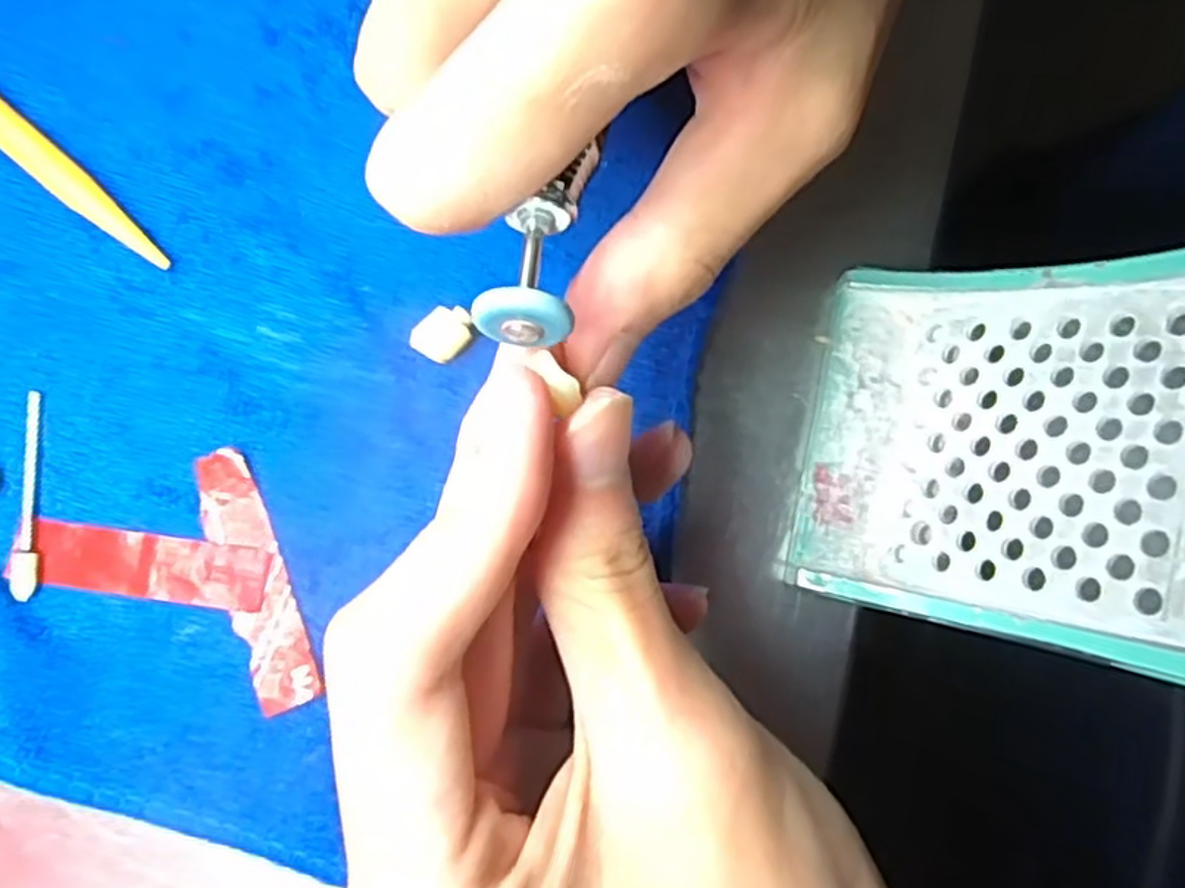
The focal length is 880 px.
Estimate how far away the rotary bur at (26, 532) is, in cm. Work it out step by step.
Endpoints: (27, 394), (24, 604)
Physical size ≈ 4.8 cm
Apparent size = √((27 - 24)² + (604 - 394)²) = 210 px
Depth = focal length × physical size / apparent size = 880 × 4.8 / 210 = 20.1 cm
